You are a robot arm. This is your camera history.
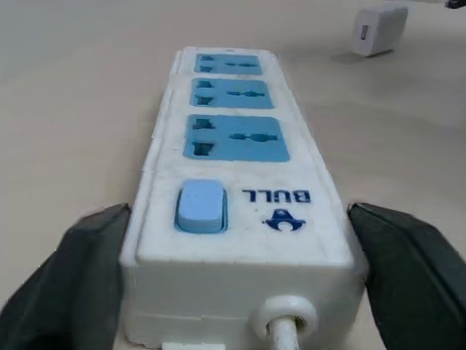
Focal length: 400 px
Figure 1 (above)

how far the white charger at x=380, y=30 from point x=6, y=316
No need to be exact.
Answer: roughly 36 centimeters
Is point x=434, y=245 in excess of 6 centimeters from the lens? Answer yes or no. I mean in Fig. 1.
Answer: yes
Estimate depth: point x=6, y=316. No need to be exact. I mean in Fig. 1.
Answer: roughly 6 centimeters
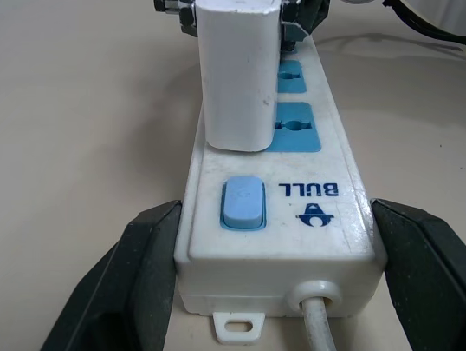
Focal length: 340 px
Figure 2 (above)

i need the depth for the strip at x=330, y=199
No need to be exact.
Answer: roughly 10 centimeters
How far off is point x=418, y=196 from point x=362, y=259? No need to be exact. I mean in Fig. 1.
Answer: roughly 11 centimeters
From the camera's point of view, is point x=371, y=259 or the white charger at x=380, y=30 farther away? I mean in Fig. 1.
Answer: the white charger at x=380, y=30
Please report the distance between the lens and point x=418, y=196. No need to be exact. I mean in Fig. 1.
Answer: roughly 19 centimeters
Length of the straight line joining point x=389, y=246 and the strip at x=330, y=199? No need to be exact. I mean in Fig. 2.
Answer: roughly 2 centimeters
